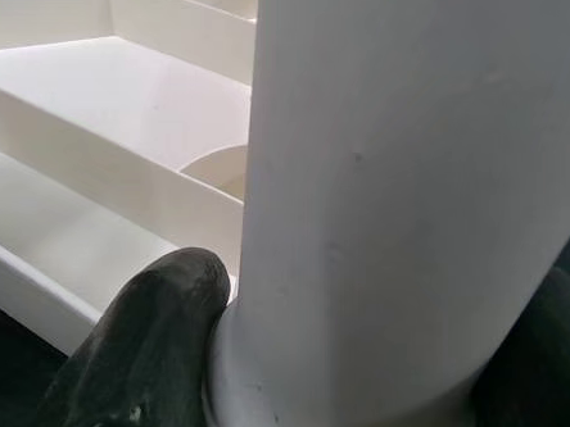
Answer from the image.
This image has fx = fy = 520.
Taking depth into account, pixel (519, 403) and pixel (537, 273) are 0.6 inches apart.
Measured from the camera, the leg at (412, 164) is 1.9 inches away.
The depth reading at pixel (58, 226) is 7.6 inches.
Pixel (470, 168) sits 1.9 inches from the camera.
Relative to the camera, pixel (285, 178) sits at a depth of 2.1 inches.
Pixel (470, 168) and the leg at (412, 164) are 0.2 inches apart.
